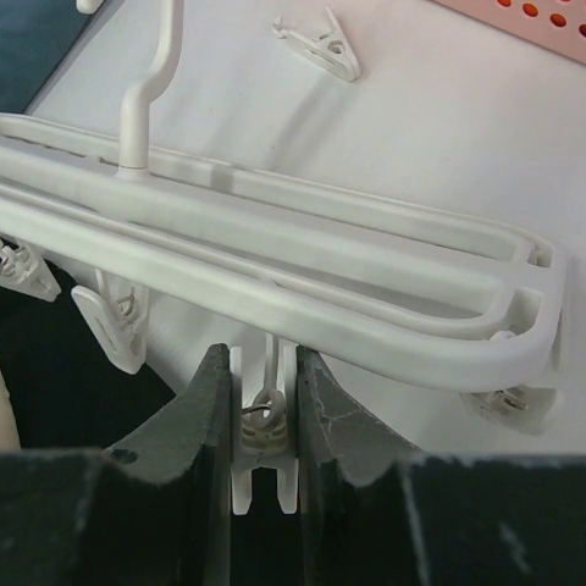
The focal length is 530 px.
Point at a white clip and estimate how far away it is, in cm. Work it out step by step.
Location: (114, 316)
Opposite edges: (94, 335), (148, 302)
Span in the image = √((148 - 94)² + (335 - 302)²) = 63 px
True span ≈ 2.5 cm
Depth = focal length · true span / span in the image = 530 · 2.5 / 63 = 21.0 cm
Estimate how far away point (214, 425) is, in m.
0.089
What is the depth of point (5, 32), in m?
0.356
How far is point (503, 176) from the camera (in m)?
0.260
